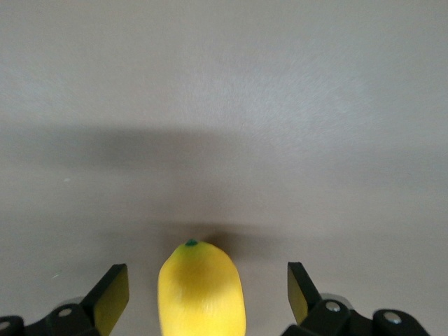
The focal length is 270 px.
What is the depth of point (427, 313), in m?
0.231
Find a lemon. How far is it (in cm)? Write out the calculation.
Position in the image: (201, 301)
Edges: (158, 287), (241, 287)
Size in pixels = 241 - 158 = 83 px
True size: about 5.5 cm
Depth = focal length * true size / size in pixels = 270 * 5.5 / 83 = 17.9 cm
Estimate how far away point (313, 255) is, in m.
0.220
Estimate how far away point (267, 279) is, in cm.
22.4
